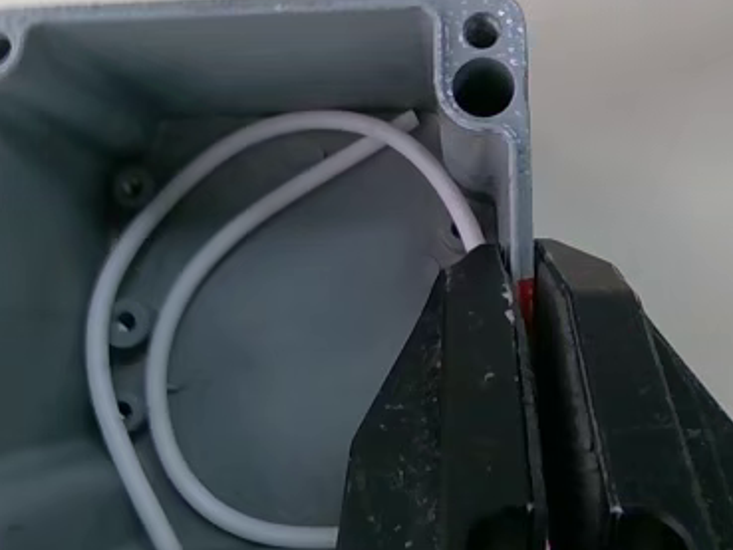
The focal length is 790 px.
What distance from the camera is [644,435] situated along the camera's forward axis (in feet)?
0.202

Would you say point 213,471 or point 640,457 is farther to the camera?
point 213,471

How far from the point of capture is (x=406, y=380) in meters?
0.071

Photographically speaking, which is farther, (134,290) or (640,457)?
(134,290)

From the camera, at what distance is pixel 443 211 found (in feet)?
0.397

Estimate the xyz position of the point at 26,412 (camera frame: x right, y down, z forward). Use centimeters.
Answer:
(-4.5, 1.8, 11.0)

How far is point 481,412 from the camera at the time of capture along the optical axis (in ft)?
0.214

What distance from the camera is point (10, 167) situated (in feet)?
0.345

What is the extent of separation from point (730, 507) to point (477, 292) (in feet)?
0.101

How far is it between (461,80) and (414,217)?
0.035 metres

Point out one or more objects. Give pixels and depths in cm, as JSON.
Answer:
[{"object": "small grey square plastic box", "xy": [199, 326], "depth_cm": 12.5}]

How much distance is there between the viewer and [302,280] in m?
0.124

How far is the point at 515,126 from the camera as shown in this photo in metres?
0.087

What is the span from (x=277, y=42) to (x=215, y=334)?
0.158 ft

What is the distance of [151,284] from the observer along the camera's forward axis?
12.6 cm

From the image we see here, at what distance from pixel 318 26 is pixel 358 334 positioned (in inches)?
1.92

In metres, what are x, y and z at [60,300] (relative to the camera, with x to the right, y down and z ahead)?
(-0.044, 0.003, 0.117)

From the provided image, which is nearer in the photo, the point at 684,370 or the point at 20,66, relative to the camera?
the point at 684,370
